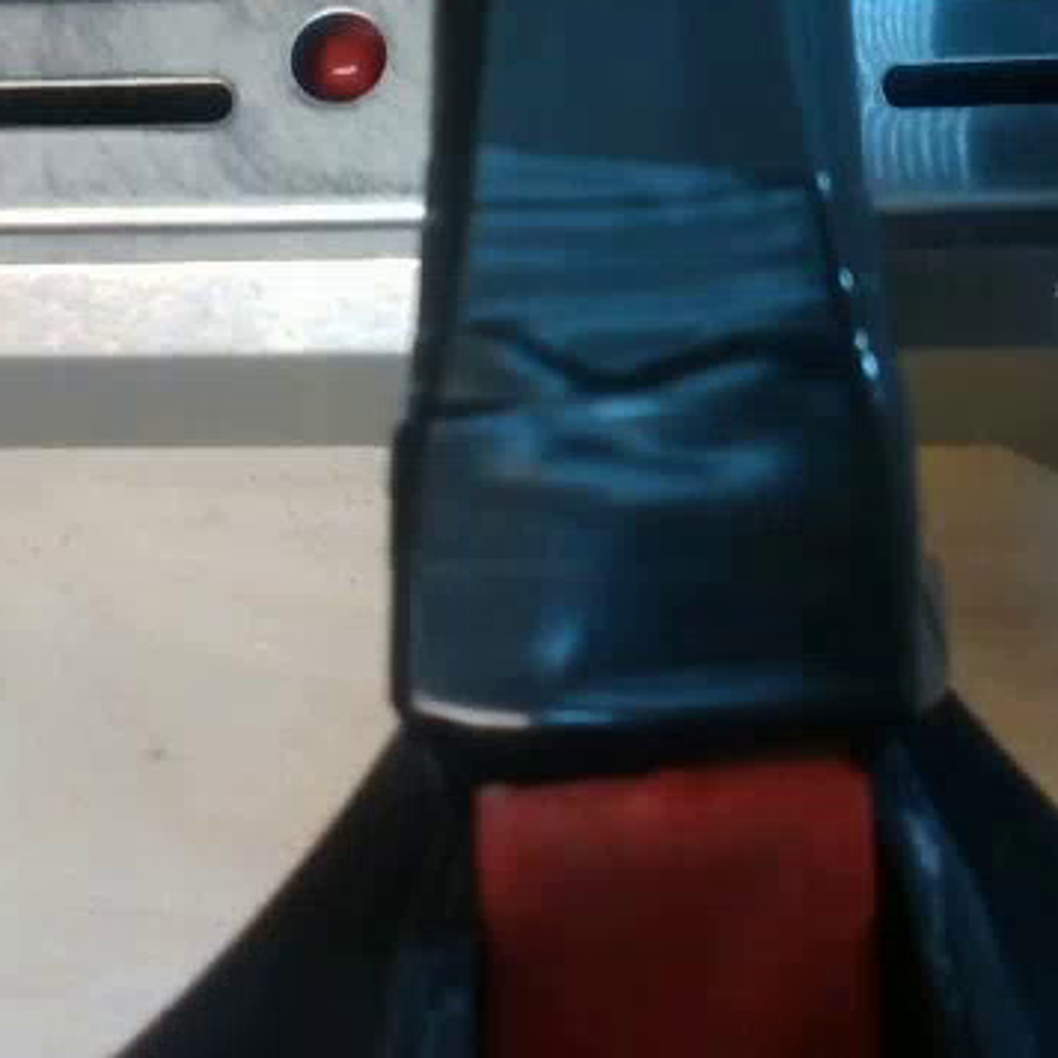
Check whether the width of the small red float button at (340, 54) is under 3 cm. Yes
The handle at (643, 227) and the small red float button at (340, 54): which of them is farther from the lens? The small red float button sits farther back.
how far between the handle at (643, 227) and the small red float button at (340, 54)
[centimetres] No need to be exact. My estimate is 12 cm.
